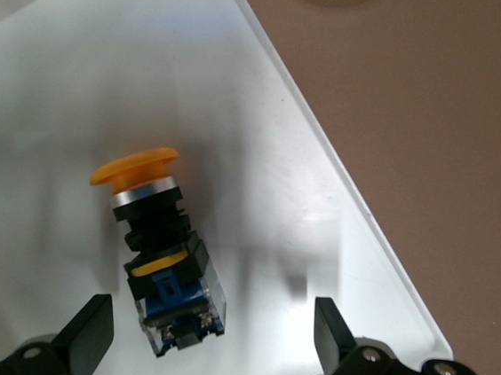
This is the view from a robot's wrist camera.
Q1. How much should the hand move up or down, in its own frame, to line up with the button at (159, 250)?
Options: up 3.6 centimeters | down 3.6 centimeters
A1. up 3.6 centimeters

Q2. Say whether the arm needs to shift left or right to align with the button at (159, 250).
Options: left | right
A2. left

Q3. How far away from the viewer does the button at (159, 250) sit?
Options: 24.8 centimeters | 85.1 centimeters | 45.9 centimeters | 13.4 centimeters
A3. 13.4 centimeters

